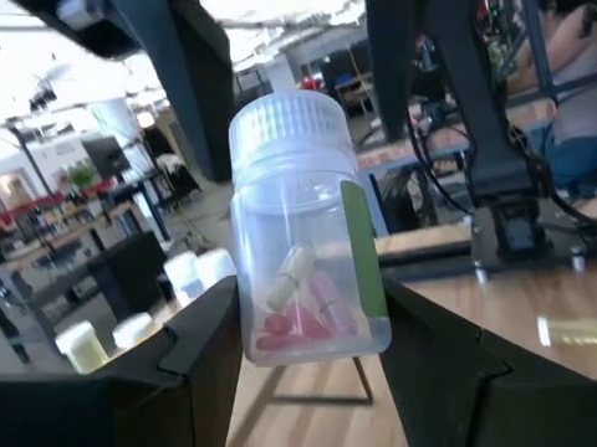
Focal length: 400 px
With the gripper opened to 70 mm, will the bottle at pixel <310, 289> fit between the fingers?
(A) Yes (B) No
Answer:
(A)
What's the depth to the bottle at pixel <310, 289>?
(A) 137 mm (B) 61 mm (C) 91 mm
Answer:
(C)
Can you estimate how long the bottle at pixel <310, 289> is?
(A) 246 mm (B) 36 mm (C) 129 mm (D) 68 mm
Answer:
(D)
